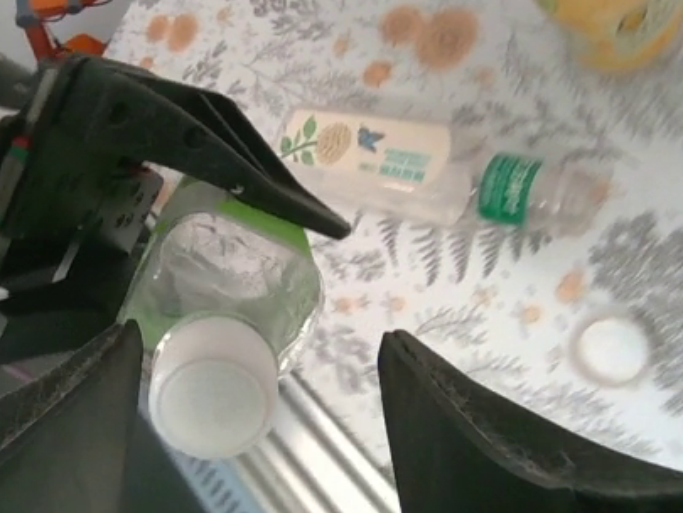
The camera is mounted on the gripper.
Suppose this photo were printed on window glass so it reads correctly from indoors. Seen from indoors, is the green cap located at (508, 189) to the left or right of the white bottle cap located at (215, 395)? Answer: Right
Pushing the pale-labelled bottle located at (373, 156) over toward the green cap located at (508, 189): left or right, camera view? Answer: Right
Tap the white bottle cap located at (215, 395) on its side nearest the pale-labelled bottle located at (373, 156). Does it scoot left or right as the camera sees it? Answer: Left
Cutting a taut straight cable from the camera to each object, which object, the white bottle cap located at (215, 395) or the pale-labelled bottle located at (373, 156), gets the longer cable? Answer: The pale-labelled bottle
